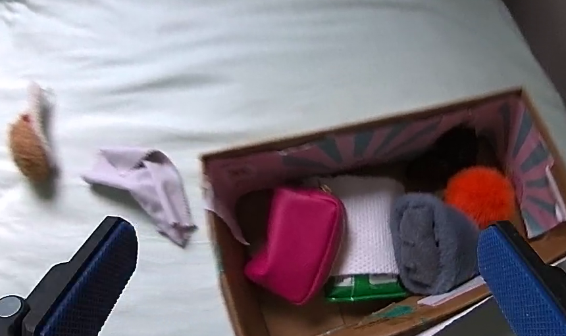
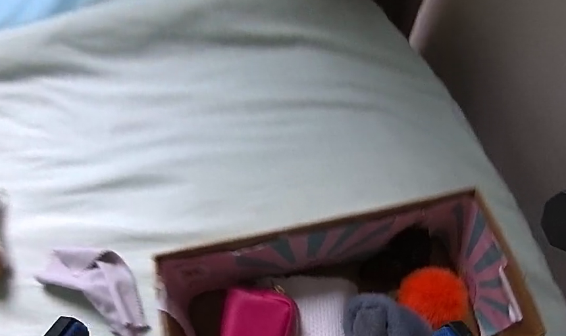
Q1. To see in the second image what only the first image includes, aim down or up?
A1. down

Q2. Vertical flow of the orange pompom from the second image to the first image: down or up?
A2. up

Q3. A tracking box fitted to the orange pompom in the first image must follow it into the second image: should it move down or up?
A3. down

